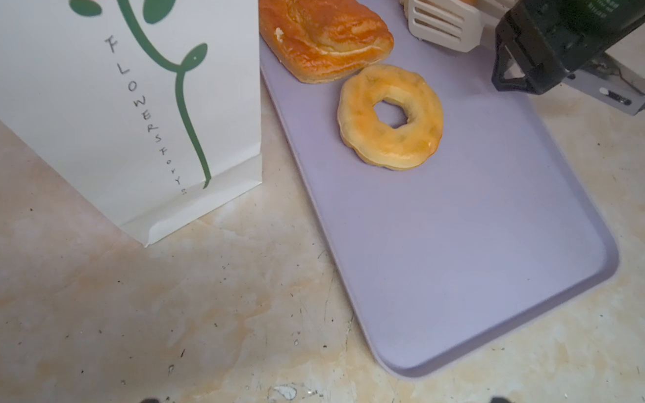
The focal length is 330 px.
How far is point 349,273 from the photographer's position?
0.273 meters

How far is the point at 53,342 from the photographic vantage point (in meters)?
0.224

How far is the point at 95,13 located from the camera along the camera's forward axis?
0.118 m

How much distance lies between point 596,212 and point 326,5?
322mm

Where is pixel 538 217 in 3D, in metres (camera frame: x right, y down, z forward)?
(0.211, 0.016, 0.322)

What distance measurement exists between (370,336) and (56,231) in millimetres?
255

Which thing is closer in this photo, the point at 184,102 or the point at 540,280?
the point at 184,102

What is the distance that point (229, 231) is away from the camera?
0.274 m

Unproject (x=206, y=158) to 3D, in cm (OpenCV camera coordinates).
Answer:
(-7.5, -2.5, 21.8)

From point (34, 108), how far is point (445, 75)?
0.362 metres

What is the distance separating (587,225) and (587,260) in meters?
0.035

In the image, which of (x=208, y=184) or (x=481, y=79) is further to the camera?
(x=481, y=79)

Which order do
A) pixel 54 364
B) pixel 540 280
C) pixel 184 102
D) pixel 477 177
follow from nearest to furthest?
pixel 184 102 < pixel 54 364 < pixel 540 280 < pixel 477 177

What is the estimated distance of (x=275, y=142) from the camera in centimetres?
31.5

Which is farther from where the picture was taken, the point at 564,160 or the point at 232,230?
the point at 564,160

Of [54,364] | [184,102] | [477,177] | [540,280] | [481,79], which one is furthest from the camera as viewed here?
[481,79]

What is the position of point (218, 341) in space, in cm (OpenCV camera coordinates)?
(-7.7, 9.8, 23.9)

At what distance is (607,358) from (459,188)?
0.189 metres

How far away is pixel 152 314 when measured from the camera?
240 millimetres

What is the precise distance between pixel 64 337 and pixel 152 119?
0.559ft

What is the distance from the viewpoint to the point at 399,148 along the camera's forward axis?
30.0 centimetres

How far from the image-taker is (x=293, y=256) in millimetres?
274

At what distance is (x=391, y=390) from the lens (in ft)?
0.798
